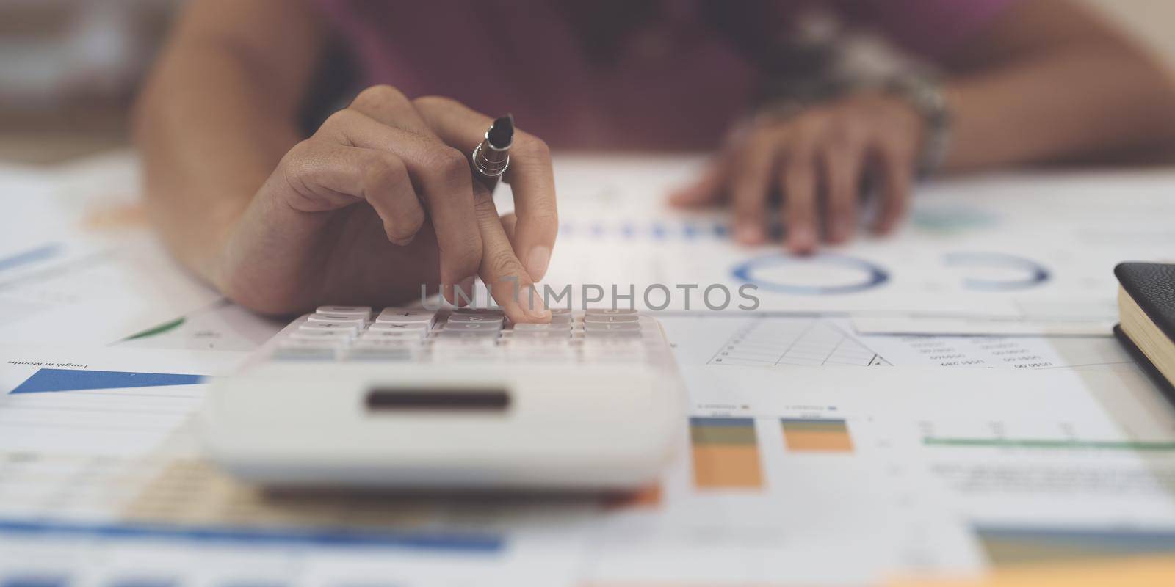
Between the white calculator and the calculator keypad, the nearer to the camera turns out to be the white calculator.
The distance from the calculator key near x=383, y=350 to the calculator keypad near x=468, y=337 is 1 inch.
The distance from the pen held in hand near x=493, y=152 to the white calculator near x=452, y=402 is 4 inches.
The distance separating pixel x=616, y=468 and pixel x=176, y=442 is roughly 5 inches.
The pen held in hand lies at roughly 11 inches from the camera.
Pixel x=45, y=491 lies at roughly 9 inches from the camera.
